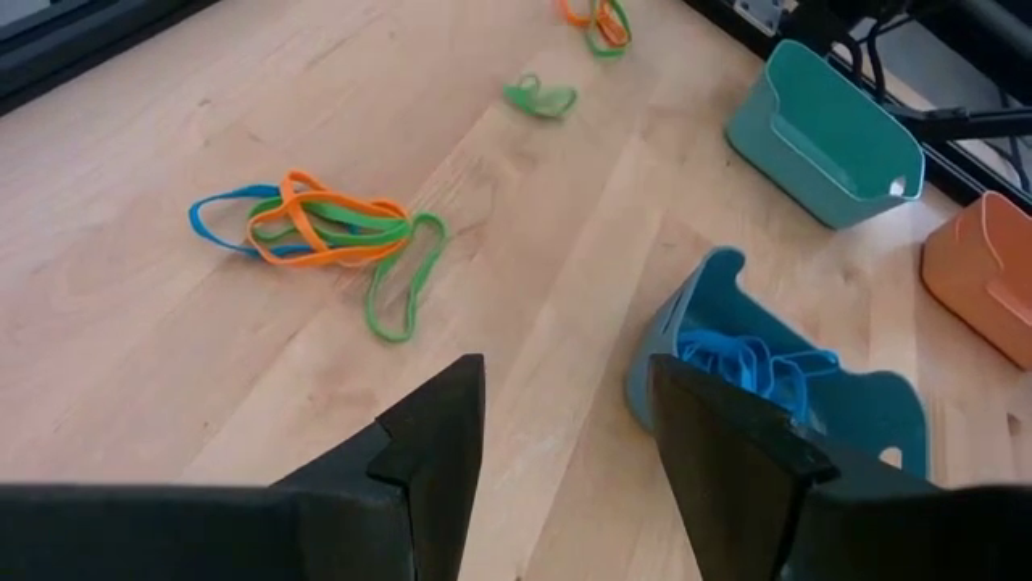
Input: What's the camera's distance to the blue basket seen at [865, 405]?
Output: About 0.30m.
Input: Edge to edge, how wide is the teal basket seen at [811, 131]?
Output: About 0.14m.
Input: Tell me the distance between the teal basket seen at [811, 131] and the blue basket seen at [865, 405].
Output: About 0.28m.
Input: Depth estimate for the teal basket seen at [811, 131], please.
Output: About 0.47m.
